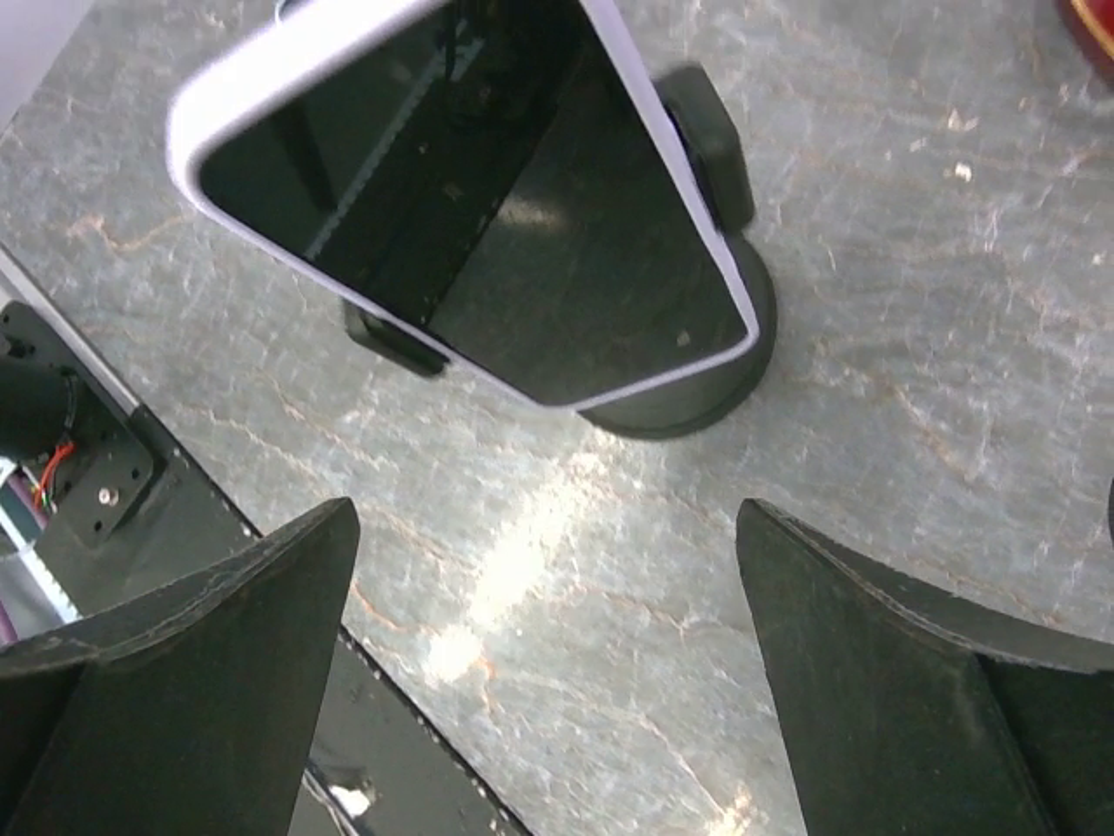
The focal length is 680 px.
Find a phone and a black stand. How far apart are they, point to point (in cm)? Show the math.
Phone: pixel (465, 164), depth: about 11.8 cm
Black stand: pixel (674, 410), depth: about 30.2 cm
Difference in the image plane: about 8.0 cm
Depth difference = 30.2 - 11.8 = 18.4 cm
Distance = sqrt(difference in the image plane^2 + depth difference^2) = sqrt(8.0^2 + 18.4^2) = 20.1 cm
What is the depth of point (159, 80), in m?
0.481
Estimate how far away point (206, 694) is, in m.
0.085
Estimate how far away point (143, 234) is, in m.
0.458
